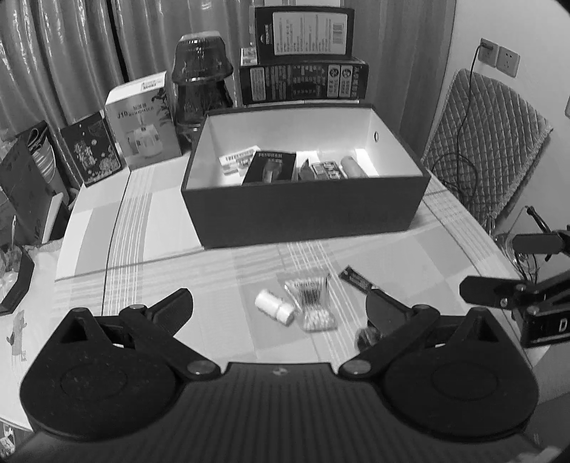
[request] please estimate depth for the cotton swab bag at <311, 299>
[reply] As far as I can tell, the cotton swab bag at <311, 299> is 304 mm from the camera.
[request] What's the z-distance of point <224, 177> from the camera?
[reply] Looking through the camera, point <224, 177> is about 507 mm away.
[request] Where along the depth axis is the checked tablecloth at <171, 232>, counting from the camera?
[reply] From where the picture was taken, the checked tablecloth at <171, 232> is about 421 mm away.
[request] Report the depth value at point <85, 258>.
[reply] The camera sees point <85, 258> at a depth of 379 mm.
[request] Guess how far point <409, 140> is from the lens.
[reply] Point <409, 140> appears at a camera distance of 983 mm.
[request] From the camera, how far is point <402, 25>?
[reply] Point <402, 25> is at a depth of 594 mm.
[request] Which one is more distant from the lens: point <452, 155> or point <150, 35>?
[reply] Of the two, point <452, 155> and point <150, 35>, the farther is point <150, 35>.
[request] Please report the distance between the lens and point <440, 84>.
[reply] From the lens, point <440, 84> is about 805 mm away.
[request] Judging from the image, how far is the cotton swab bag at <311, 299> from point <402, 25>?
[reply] In the real scene, the cotton swab bag at <311, 299> and point <402, 25> are separated by 856 mm, point to point.
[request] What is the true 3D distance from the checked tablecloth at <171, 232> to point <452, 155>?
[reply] Measured in 3D, the distance from the checked tablecloth at <171, 232> to point <452, 155> is 954 mm.
